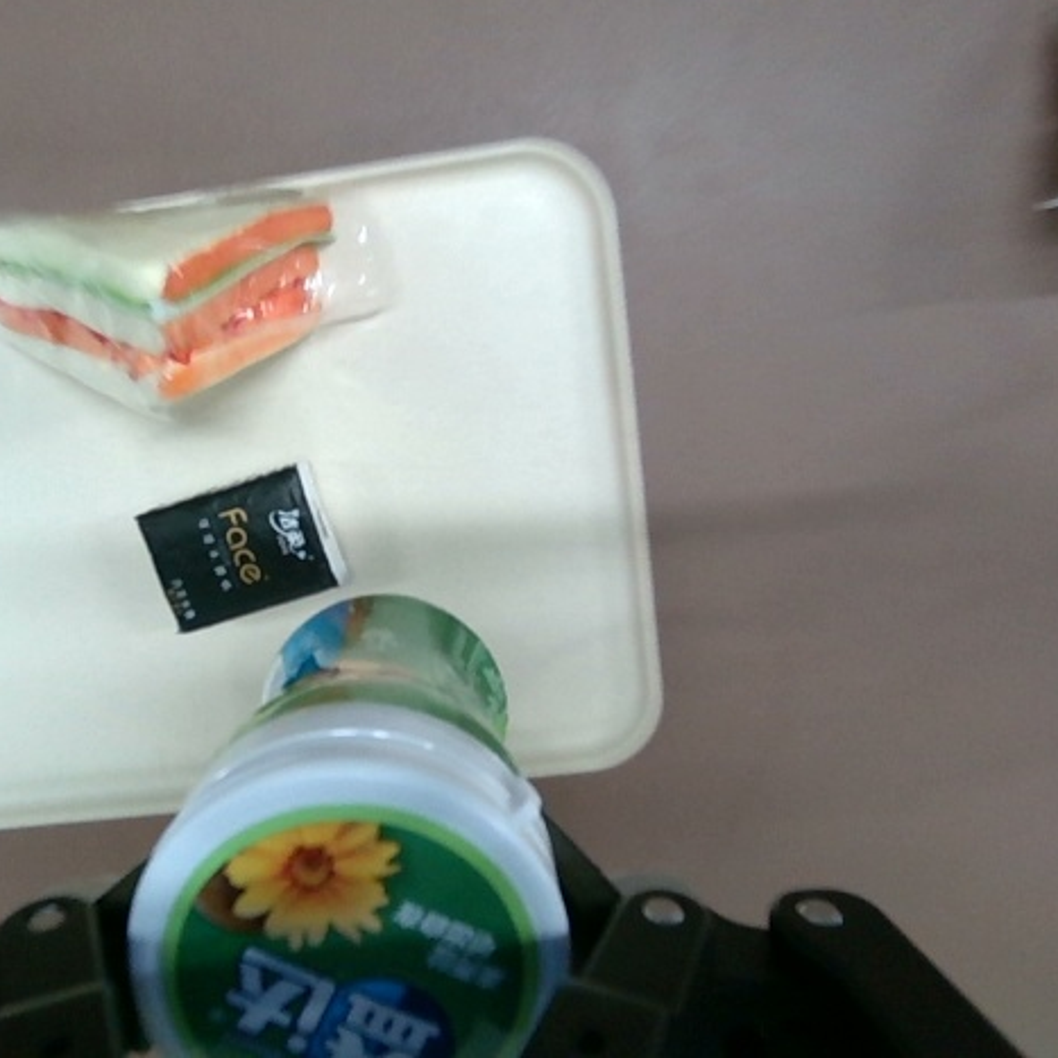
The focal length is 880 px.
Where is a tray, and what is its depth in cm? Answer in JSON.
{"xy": [12, 683], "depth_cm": 40.6}
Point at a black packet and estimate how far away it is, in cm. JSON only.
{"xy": [250, 547], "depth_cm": 35.8}
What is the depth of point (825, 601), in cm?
38.1
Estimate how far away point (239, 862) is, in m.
0.104
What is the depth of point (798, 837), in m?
0.403
